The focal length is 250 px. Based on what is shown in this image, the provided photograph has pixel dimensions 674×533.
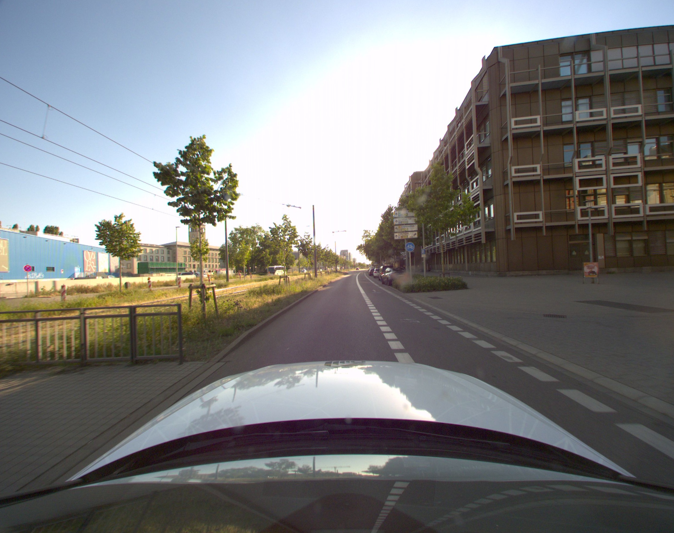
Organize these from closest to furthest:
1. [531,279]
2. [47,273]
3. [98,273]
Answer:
[531,279], [47,273], [98,273]

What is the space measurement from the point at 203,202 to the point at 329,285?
1790cm

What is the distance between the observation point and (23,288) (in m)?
26.0

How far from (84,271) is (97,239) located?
49.2m

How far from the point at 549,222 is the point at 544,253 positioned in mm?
2736

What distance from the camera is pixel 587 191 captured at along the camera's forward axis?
73.1ft

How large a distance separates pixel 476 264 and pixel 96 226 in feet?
110

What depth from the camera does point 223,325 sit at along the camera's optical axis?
19.8 feet

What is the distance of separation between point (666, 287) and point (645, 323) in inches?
391

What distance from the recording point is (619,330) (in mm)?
5303

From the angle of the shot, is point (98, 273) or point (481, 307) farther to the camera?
point (98, 273)

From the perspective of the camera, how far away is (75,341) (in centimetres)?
459

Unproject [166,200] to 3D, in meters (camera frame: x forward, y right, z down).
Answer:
(6.88, -4.77, -1.74)

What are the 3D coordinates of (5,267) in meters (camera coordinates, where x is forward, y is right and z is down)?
(33.98, -45.24, 0.30)

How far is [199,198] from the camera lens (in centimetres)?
684

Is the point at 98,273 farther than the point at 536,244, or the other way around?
the point at 98,273

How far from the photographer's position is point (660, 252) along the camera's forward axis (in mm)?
21536

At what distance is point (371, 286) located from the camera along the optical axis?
22.3 metres

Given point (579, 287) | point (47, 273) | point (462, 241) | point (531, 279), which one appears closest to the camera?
point (579, 287)

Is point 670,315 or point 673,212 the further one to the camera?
point 673,212

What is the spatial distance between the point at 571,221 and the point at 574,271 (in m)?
4.45

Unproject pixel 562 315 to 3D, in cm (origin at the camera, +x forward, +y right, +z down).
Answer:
(707, 620, 141)

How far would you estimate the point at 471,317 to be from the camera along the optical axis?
7.16 m
